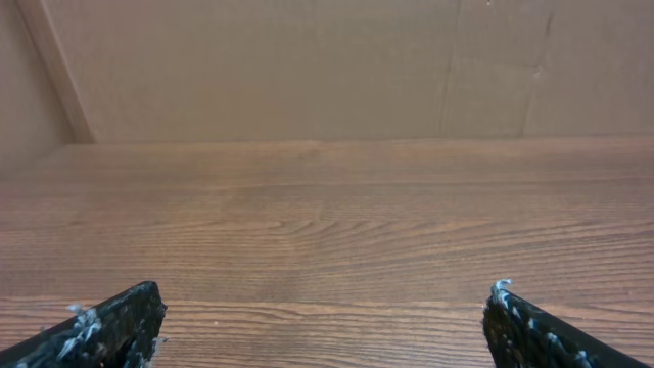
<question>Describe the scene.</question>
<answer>A bare surface with a brown wood-grain pattern stretches across the view, with a plain tan wall behind it. Two dark gripper fingertips with worn, pale scuffs poke in from the lower left and lower right corners. Nothing is lying on the surface between them.</answer>
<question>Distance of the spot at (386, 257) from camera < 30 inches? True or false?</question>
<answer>True</answer>
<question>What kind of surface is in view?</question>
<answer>A brown wood-grain tabletop</answer>
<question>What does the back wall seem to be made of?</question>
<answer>Cardboard</answer>
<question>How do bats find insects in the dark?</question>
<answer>Many bats use echolocation, making high-pitched calls and listening for the echoes.</answer>
